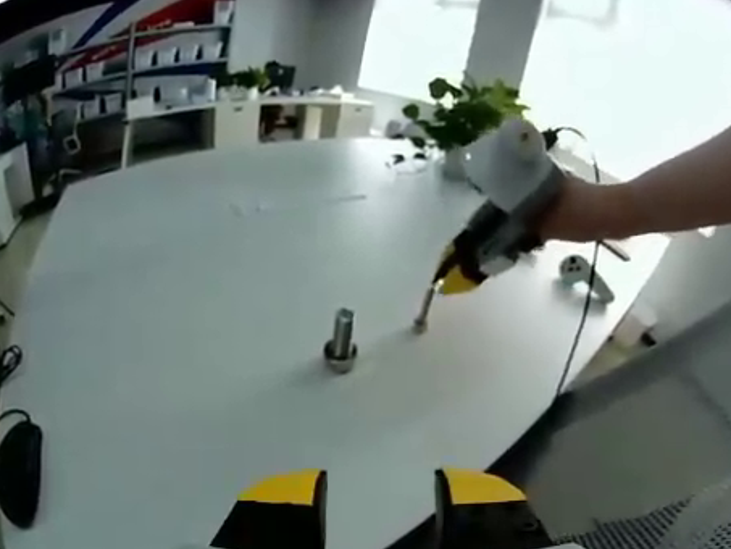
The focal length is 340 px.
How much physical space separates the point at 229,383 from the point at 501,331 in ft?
1.134

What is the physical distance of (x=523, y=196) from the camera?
10.29 inches

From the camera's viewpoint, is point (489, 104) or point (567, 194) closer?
point (567, 194)

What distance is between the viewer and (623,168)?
1989 millimetres

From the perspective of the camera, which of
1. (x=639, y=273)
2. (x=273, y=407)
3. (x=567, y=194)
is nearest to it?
(x=567, y=194)

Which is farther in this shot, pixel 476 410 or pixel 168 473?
pixel 476 410

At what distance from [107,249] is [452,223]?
27.28 inches

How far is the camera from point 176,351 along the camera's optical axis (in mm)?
331

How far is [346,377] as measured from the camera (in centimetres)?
33.9

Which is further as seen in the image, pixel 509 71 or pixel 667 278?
pixel 509 71

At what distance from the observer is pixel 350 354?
344 mm

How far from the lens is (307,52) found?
451.0 cm

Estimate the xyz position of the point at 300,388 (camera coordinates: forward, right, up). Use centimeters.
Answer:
(31.8, -6.4, -11.0)

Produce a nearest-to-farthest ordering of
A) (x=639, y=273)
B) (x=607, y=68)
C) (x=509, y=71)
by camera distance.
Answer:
(x=639, y=273) → (x=607, y=68) → (x=509, y=71)

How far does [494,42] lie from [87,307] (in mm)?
3221

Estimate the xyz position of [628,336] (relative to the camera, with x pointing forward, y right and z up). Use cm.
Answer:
(165.2, 164.4, -32.9)

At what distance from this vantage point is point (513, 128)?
234 millimetres

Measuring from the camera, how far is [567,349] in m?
0.424

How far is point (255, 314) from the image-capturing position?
40.0 cm

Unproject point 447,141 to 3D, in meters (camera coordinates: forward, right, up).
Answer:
(0.941, 0.237, 0.399)

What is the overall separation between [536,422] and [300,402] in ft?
0.844

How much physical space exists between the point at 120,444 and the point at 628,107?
306.8cm

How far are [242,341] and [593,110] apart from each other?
2.888 metres
